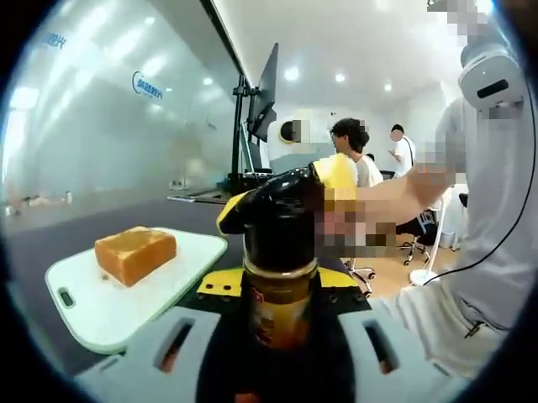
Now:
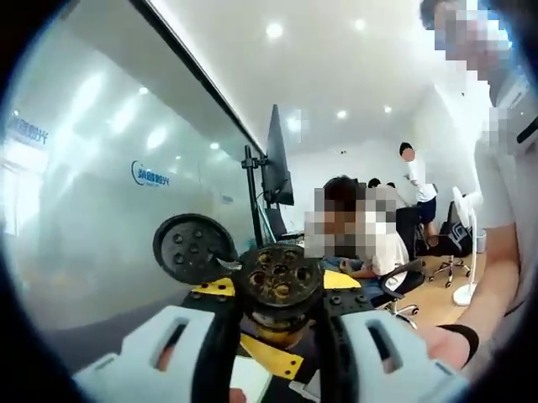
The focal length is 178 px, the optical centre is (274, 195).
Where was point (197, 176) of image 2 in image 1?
[188, 98]
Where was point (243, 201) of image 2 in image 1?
[225, 135]
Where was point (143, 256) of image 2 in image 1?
[125, 159]
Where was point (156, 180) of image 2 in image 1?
[152, 91]
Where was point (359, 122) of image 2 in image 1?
[355, 90]
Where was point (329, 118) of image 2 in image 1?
[326, 77]
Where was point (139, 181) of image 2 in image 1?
[136, 90]
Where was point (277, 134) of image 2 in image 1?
[273, 67]
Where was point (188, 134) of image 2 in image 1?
[188, 59]
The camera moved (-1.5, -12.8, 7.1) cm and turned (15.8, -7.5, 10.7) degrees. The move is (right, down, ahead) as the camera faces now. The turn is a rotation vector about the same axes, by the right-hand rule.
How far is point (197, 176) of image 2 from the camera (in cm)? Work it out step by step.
Same point in image 1: (188, 98)
Lens distortion: too large to triangulate
Depth by eye ≈ 108.9 cm
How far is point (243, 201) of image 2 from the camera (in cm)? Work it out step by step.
Same point in image 1: (225, 135)
Lens distortion: small
Without the rotation = (225, 135) rotated by (-15.8, 7.5, -10.7) degrees = (246, 194)
Disparity in y = 194 − 201 = -7 px, too small to triangulate
Depth by eye ≈ 189.1 cm
